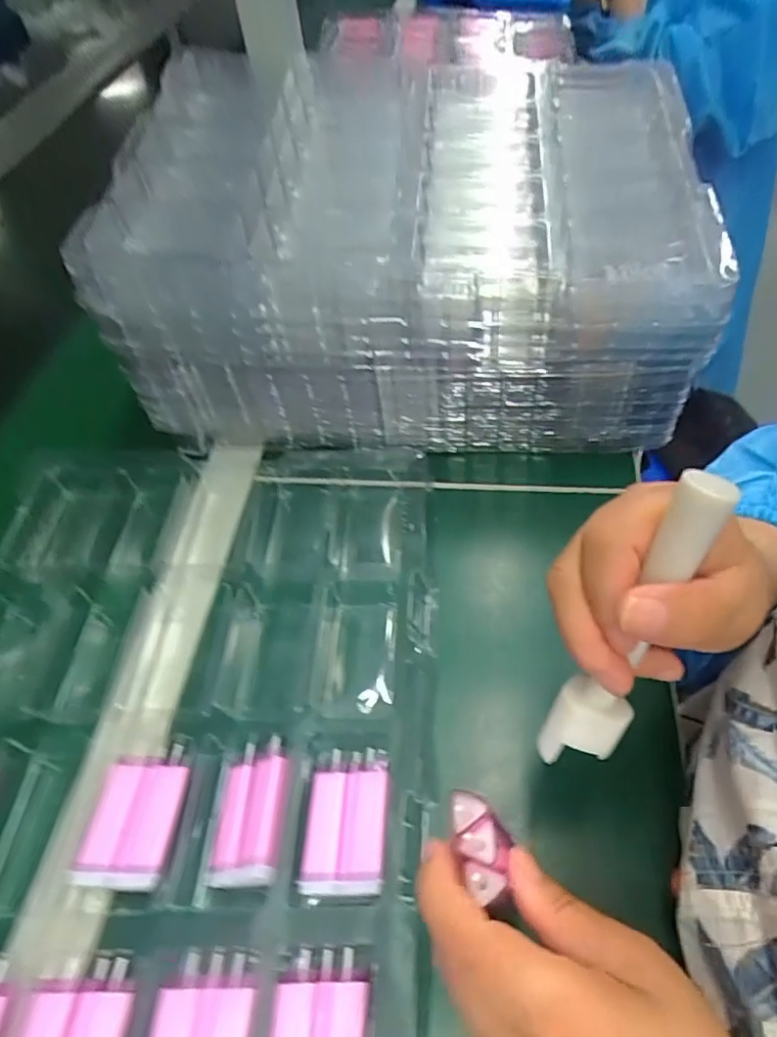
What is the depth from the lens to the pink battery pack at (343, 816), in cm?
30.5
